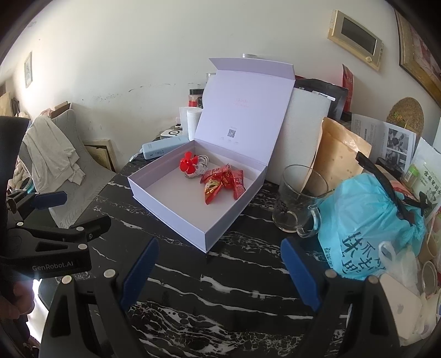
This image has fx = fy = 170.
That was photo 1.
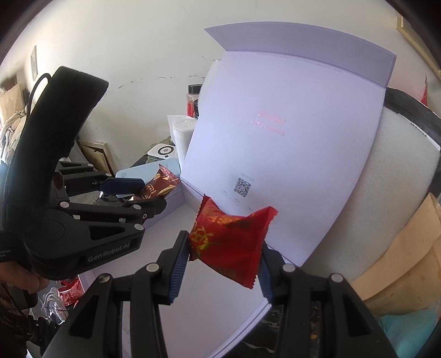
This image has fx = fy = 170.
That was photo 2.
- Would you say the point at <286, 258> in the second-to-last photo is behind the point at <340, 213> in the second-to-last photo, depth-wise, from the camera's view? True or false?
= false
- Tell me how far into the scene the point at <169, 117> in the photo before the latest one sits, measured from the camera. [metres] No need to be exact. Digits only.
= 0.67
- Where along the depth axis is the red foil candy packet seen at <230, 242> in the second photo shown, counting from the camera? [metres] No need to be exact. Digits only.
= 0.10
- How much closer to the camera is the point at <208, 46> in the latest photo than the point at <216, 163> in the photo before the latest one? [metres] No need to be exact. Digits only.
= 0.17
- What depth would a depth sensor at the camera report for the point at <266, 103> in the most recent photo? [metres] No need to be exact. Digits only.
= 0.17
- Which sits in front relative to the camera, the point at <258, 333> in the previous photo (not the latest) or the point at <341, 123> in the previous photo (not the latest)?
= point at <258, 333> in the previous photo (not the latest)
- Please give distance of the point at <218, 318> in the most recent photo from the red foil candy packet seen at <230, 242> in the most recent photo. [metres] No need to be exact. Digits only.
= 0.15
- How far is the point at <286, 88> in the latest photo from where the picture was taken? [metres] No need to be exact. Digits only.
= 0.15
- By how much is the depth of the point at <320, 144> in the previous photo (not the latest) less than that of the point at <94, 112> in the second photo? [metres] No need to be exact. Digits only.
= 0.28
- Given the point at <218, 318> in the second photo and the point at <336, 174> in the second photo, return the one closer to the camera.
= point at <336, 174> in the second photo
